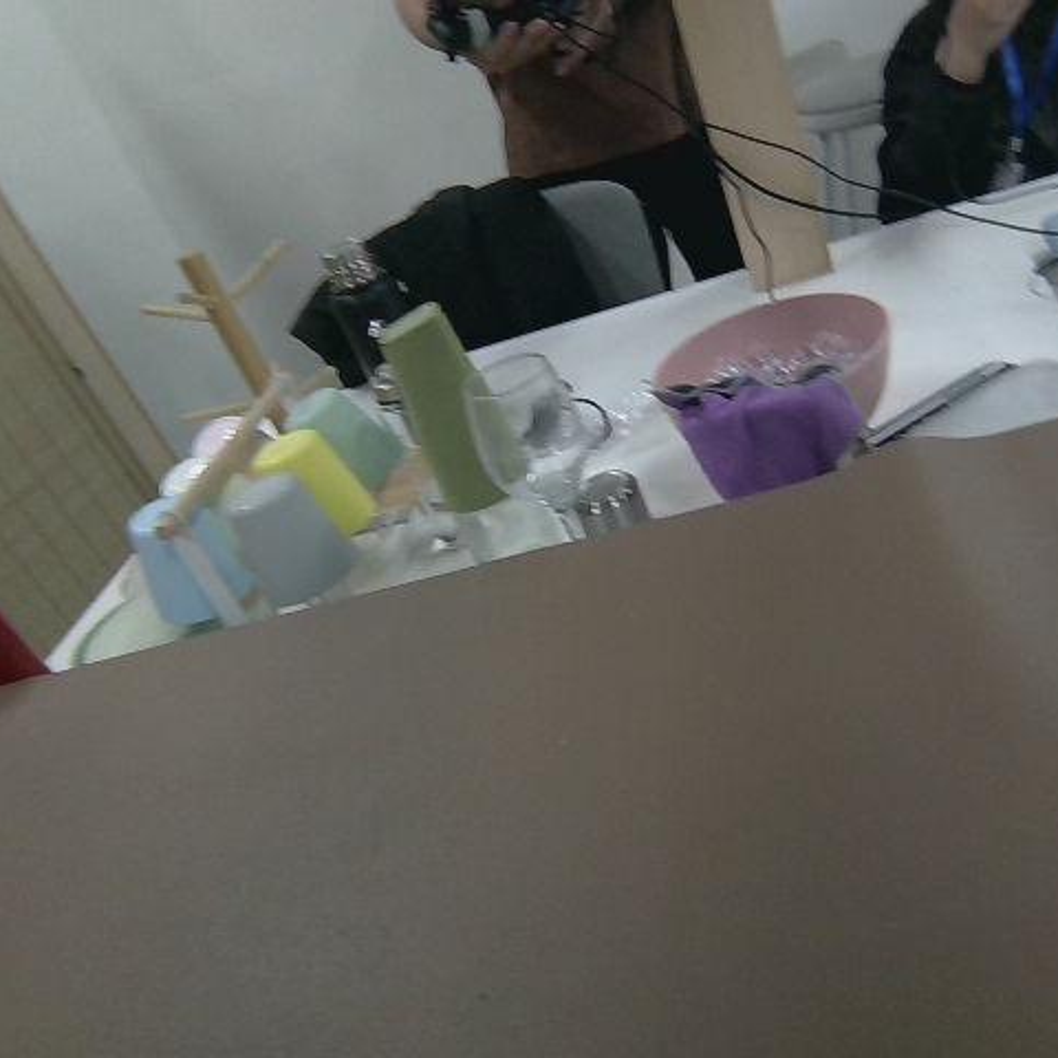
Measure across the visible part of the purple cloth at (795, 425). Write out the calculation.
True size ≈ 12.2 cm
Endpoints: (694, 453), (856, 409)
Size in pixels = √((856 − 694)² + (453 − 409)²) = 168 px
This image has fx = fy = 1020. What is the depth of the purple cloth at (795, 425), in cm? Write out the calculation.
Distance = focal length × true size ÷ size in pixels = 1020 × 12.2 ÷ 168 = 74.1 cm
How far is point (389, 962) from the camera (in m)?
0.439
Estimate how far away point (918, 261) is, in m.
1.129
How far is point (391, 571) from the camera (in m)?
0.915
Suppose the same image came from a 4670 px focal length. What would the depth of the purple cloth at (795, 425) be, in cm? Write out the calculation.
Distance = focal length × true size ÷ size in pixels = 4670 × 12.2 ÷ 168 = 339.1 cm
